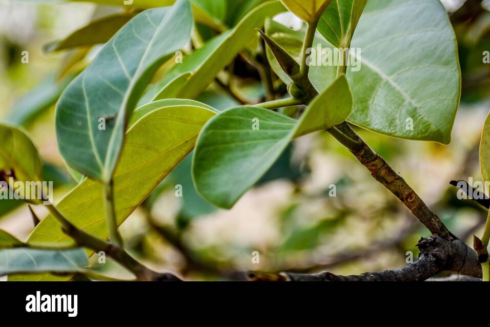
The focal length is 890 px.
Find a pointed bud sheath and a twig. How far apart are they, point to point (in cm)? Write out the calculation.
Pointed bud sheath: at (280, 55), depth: about 40.8 cm
Twig: at (108, 249), depth: about 37.2 cm
Gap across the image: about 10.8 cm
Depth gap = 40.8 - 37.2 = 3.6 cm
Total distance = sqrt(gap across the image^2 + depth gap^2) = sqrt(10.8^2 + 3.6^2) = 11.4 cm
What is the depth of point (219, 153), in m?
0.383
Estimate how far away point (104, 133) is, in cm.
41.1
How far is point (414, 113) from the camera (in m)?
0.434
